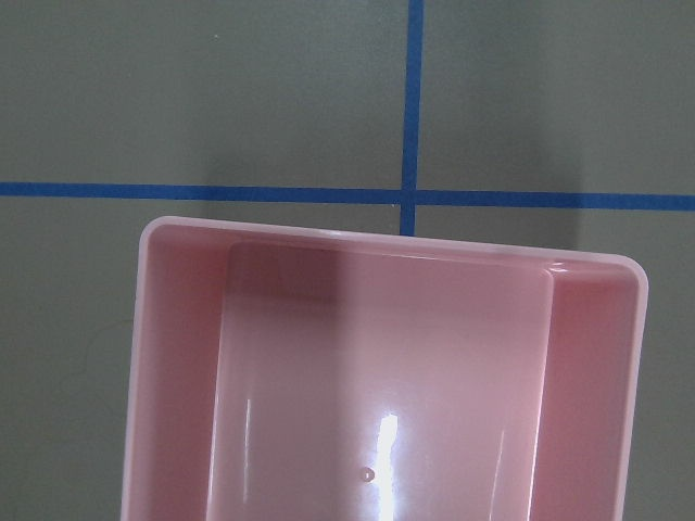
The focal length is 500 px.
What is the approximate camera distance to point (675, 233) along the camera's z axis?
0.325 meters

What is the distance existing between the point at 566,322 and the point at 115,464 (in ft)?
1.089

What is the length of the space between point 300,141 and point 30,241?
21.4 cm

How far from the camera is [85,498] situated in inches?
14.69

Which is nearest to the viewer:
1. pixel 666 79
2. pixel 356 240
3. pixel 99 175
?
pixel 356 240

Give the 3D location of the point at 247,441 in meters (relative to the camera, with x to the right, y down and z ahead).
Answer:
(-0.072, 0.129, 0.354)

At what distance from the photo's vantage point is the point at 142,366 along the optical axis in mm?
261

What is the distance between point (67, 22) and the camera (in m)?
0.362

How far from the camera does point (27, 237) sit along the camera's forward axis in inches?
14.60

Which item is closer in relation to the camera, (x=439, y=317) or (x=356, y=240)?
(x=356, y=240)

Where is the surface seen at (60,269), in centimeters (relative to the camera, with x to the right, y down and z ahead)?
(-21.2, 0.8, 36.9)

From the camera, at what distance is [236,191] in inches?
13.93

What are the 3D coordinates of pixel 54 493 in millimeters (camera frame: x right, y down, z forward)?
(-221, 176, 376)

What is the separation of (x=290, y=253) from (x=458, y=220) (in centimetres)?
11.7

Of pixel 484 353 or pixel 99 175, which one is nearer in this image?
pixel 484 353

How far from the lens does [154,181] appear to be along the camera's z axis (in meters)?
0.360

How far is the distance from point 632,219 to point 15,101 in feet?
1.450

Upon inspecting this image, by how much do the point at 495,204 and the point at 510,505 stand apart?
0.665ft

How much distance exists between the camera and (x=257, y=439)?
13.91 inches

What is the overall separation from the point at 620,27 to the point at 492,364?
0.771ft

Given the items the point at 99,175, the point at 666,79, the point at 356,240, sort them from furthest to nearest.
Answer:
the point at 99,175 → the point at 666,79 → the point at 356,240

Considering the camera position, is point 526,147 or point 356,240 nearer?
point 356,240

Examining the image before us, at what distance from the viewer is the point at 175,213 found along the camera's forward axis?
359 millimetres
